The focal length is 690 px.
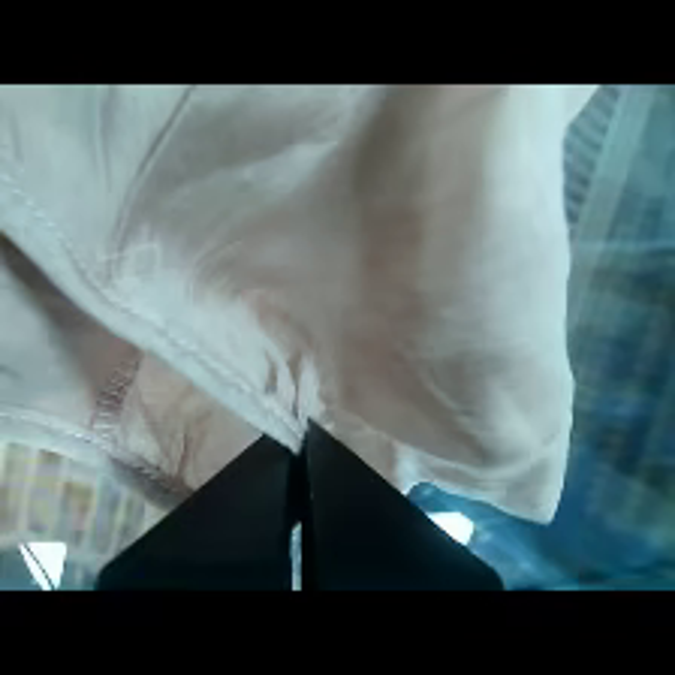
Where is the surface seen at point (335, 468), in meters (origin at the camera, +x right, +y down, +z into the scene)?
(0.009, 0.019, 0.135)

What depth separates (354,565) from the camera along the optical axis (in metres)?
0.103

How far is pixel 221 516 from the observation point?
112mm

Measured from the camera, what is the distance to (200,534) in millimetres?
106

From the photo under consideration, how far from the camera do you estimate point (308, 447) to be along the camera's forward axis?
14.6cm

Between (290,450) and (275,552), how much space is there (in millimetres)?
41

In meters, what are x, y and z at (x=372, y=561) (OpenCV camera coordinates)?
(0.012, 0.028, 0.102)

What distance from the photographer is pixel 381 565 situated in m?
0.101

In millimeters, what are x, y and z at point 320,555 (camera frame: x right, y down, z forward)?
(5, 29, 109)

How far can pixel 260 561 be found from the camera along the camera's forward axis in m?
0.101

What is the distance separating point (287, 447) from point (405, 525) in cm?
3.8

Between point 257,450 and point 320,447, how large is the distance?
14mm

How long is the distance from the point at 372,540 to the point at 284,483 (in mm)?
24

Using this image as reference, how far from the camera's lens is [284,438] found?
149 millimetres

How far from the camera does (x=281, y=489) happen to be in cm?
12.4

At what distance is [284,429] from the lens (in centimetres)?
15.5
